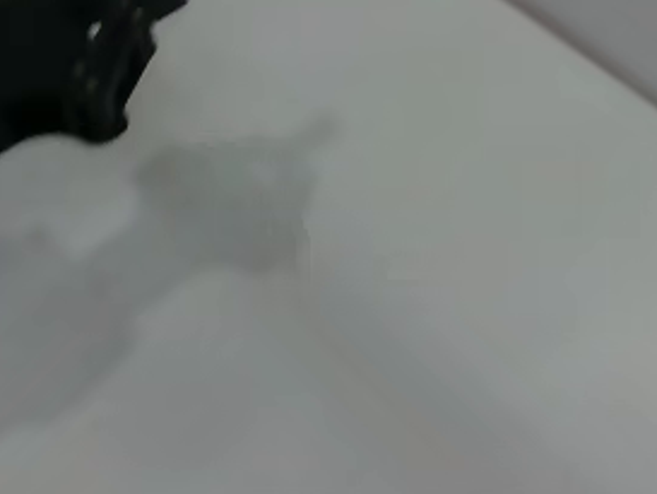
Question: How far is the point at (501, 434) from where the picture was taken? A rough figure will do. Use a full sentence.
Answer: From the viewpoint of this photo, the point at (501, 434) is 56 cm away.

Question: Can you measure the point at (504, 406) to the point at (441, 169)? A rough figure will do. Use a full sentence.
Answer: Between the point at (504, 406) and the point at (441, 169), the distance is 13 cm.

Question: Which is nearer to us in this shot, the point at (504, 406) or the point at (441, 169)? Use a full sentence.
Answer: Between the point at (504, 406) and the point at (441, 169), the one closer to the camera is the point at (504, 406).

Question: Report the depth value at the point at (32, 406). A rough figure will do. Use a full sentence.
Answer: The depth of the point at (32, 406) is 60 cm.

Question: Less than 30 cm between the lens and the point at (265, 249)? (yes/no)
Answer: No.

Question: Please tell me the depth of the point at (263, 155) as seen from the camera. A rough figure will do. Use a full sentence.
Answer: Along the camera's viewing axis, the point at (263, 155) is 67 cm out.

